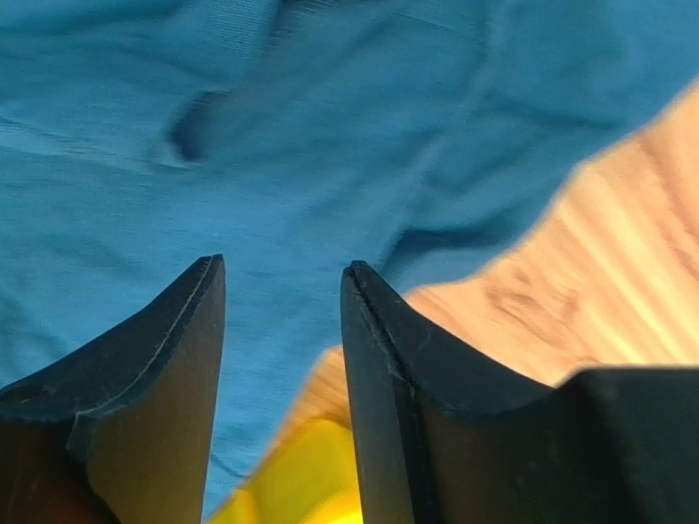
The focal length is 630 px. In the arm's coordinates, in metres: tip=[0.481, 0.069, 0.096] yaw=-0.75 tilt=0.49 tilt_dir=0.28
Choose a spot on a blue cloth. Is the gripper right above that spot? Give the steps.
Blue cloth: pixel (56, 71)
Where the gripper would land: (225, 156)
Error right in the image ≈ -0.050 m
Error up in the image ≈ 0.034 m
Image right, in the arm's axes = (cos(yaw), sin(yaw)) = (cos(-0.75), sin(-0.75)) = (0.732, -0.682)
Image up, in the arm's axes = (-sin(yaw), cos(yaw)) = (0.682, 0.732)
Move = error right · image right + error up · image up = -0.050 · (0.732, -0.682) + 0.034 · (0.682, 0.732) = (-0.013, 0.059) m
New position = tip + move = (0.481, 0.069) + (-0.013, 0.059) = (0.468, 0.128) m
Length of the move = √((-0.013)² + 0.059²) = 0.060 m
Lined up (within 0.02 m)? 0.060 ≥ 0.02, so no
